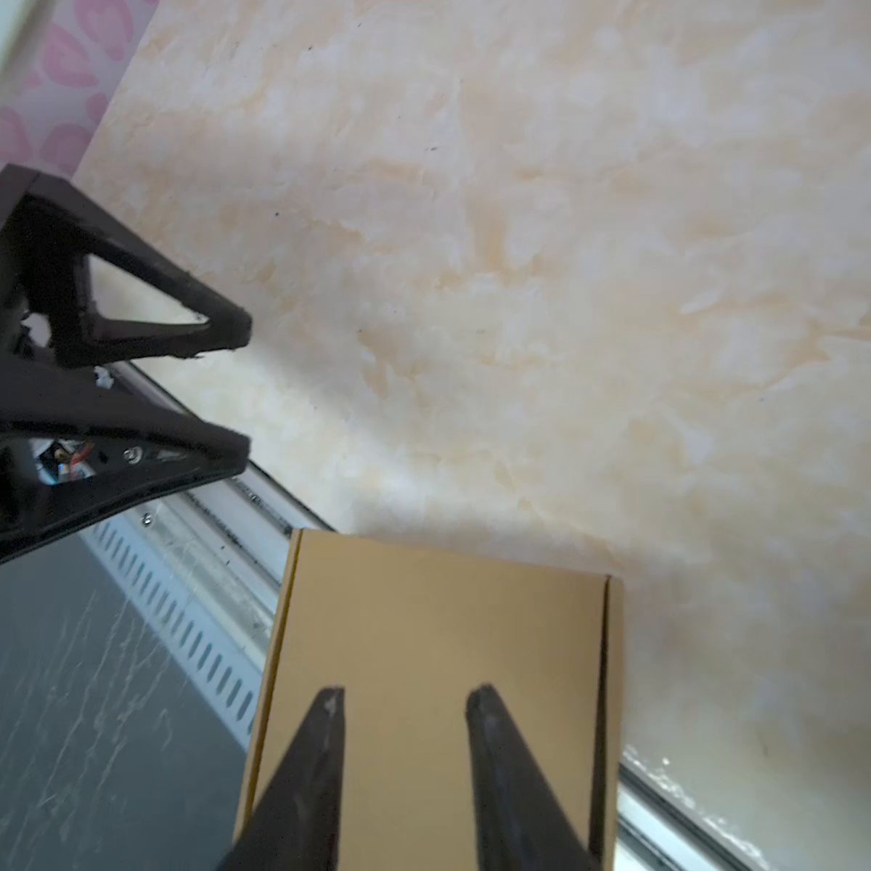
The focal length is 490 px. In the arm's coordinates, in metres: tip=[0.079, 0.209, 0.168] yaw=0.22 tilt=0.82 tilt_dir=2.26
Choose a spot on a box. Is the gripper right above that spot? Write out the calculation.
Box: at (403, 624)
Where the gripper would land: (527, 644)
Gap right in the picture: about -0.053 m
Gap up in the picture: about 0.005 m
Picture right, in the arm's axes = (cos(yaw), sin(yaw)) = (cos(0.22), sin(0.22)) = (0.976, 0.218)
Picture up, in the arm's axes = (-sin(yaw), cos(yaw)) = (-0.218, 0.976)
Move = gap right * picture right + gap up * picture up = -0.053 * (0.976, 0.218) + 0.005 * (-0.218, 0.976) = (-0.053, -0.007) m
Target = tip + move = (0.079, 0.209) + (-0.053, -0.007) = (0.026, 0.202) m
Length of the move = sqrt((-0.053)^2 + (-0.007)^2) = 0.053 m
Lined up (within 0.02 m)? 0.053 >= 0.02, so no
